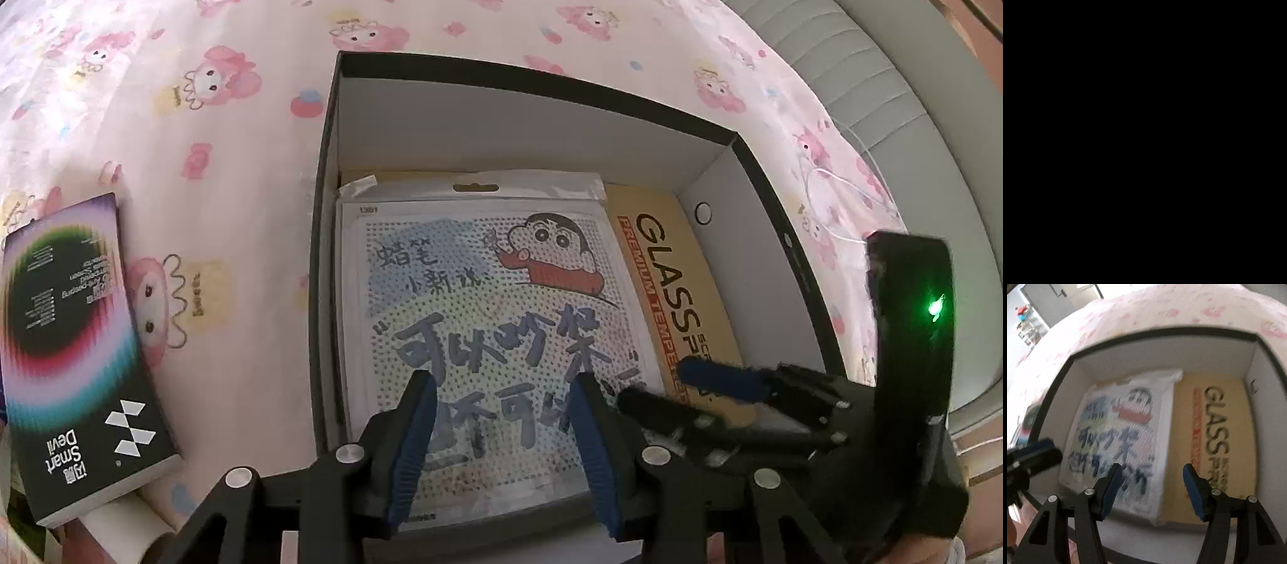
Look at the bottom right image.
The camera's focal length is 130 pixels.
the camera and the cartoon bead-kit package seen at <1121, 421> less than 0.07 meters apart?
No

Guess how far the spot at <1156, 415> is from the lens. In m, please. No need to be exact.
0.16 meters

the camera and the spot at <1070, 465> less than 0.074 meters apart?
No

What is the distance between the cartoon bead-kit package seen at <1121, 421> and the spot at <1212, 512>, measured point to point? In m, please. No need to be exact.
0.14 meters

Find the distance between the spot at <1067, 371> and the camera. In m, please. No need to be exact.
0.19 meters

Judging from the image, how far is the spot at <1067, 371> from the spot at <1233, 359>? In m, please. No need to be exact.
0.27 meters

